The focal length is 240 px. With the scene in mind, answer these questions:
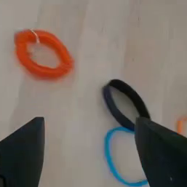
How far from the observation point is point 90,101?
22.5cm

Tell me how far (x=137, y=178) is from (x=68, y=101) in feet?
0.307

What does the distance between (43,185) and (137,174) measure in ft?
0.282

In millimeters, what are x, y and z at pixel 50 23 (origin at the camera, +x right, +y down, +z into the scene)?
(-43, -70, 232)

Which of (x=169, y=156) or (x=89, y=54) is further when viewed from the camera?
(x=89, y=54)

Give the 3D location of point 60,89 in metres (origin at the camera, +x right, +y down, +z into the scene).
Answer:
(-0.032, -0.004, 0.219)

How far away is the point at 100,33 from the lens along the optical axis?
0.244 m

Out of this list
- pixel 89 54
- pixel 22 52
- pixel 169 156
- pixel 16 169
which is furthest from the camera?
pixel 89 54

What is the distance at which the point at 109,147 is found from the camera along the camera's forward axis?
0.721 ft

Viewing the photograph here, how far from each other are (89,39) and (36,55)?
57 mm

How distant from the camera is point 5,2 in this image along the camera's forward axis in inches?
8.81

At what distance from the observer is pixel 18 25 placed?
0.729 ft

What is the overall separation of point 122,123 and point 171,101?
2.39 inches

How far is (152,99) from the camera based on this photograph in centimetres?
24.3

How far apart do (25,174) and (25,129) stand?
1.8 centimetres

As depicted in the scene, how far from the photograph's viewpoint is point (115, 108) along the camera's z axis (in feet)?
0.723

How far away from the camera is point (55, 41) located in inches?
8.74

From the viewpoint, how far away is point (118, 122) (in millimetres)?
227

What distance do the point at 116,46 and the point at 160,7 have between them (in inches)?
2.99

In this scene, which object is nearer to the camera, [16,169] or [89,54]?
[16,169]

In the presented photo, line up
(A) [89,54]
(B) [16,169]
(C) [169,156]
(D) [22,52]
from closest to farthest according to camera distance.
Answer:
1. (B) [16,169]
2. (C) [169,156]
3. (D) [22,52]
4. (A) [89,54]

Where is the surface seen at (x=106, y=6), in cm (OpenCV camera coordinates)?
(1.3, -9.3, 25.3)

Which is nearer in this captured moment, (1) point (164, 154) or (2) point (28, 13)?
(1) point (164, 154)
